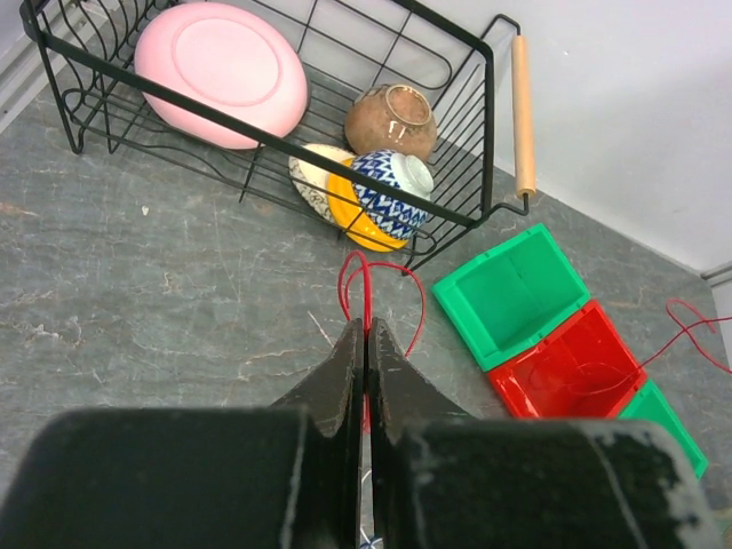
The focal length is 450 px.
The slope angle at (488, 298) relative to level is 1°.
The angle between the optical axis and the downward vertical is 35°.
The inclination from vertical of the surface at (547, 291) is 2°.
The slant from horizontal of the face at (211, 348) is 0°.
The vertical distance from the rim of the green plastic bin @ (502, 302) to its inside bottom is 8 centimeters.
